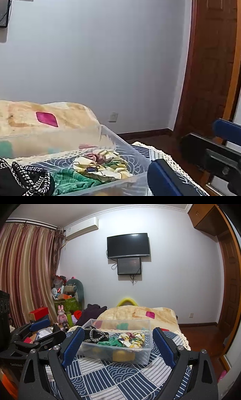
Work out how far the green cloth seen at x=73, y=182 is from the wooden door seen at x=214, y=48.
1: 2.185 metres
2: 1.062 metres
1
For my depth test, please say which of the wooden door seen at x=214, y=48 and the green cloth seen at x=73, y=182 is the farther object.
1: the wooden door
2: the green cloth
1
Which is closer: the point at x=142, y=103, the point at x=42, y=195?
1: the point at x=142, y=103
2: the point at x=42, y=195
2
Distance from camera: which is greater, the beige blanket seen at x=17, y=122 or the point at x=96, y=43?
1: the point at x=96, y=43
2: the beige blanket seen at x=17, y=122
1
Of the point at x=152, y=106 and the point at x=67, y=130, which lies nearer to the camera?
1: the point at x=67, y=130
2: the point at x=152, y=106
1
